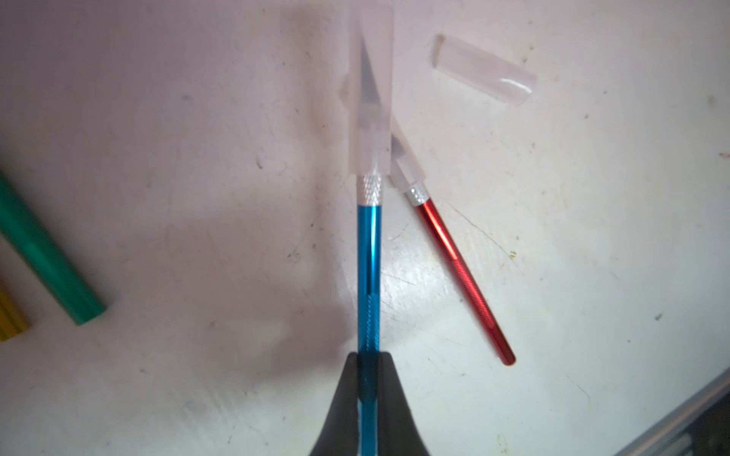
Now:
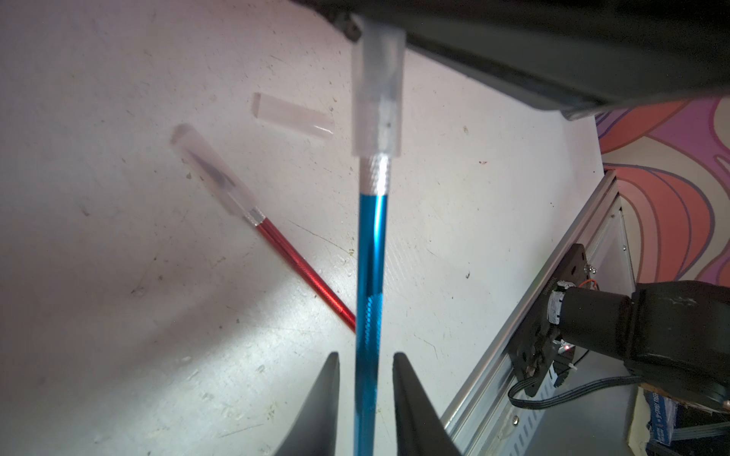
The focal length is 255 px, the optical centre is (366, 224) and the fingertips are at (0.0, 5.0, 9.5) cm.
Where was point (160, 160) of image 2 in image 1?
[329, 113]
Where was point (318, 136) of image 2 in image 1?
[504, 96]
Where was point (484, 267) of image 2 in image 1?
[685, 310]
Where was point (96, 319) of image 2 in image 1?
[256, 276]
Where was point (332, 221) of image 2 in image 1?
[497, 212]
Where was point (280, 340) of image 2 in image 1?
[415, 341]
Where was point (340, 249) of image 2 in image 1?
[500, 248]
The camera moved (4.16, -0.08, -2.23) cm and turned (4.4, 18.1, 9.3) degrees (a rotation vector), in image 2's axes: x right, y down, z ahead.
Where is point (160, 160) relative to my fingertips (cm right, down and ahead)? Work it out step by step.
Match in image 1: (329, 113)
Lens distortion: small
With the camera's turn undone = (329, 113) rotated by (-4.4, -18.1, -9.3) degrees = (224, 139)
Parallax in x = 224 − 160 = 64 px
Pixels from centre = 224 − 366 = -142 px
Depth = (focal length × move right − pixels from centre × move ahead) / parallax = (255 × 4.16 − (-142) × (-2.23)) / 64 = (1060.8 − 316.66) / 64 = 744.14 / 64 = 11.6 cm
Right of the camera ≈ -9.4 cm
Down from the camera ≈ -2.7 cm
From the fingertips = (right, down, depth) − fingertips = (-9.4, -2.7, 11.6) − (0.0, 5.0, 9.5) = (-9.4, -7.7, 2.1) cm
Would closing now pinch that exact spot? no
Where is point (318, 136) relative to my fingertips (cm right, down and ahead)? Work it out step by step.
Match in image 1: (504, 96)
Lens distortion: small
With the camera's turn undone = (504, 96) rotated by (-4.4, -18.1, -9.3) degrees = (393, 119)
Parallax in x = 393 − 318 = 75 px
Pixels from centre = 393 − 366 = 27 px
Depth = (focal length × move right − pixels from centre × move ahead) / parallax = (255 × 4.16 − 27 × (-2.23)) / 75 = (1060.8 − (-60.21)) / 75 = 1121.01 / 75 = 14.9 cm
Right of the camera ≈ -2.8 cm
Down from the camera ≈ -4.8 cm
From the fingertips = (right, down, depth) − fingertips = (-2.8, -4.8, 14.9) − (0.0, 5.0, 9.5) = (-2.8, -9.8, 5.4) cm
Would closing now pinch that exact spot? no
